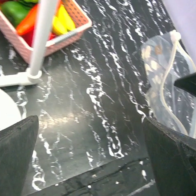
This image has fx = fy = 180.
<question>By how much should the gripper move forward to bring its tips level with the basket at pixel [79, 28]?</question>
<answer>Around 37 cm forward.</answer>
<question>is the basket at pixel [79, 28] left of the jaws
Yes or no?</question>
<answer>yes</answer>
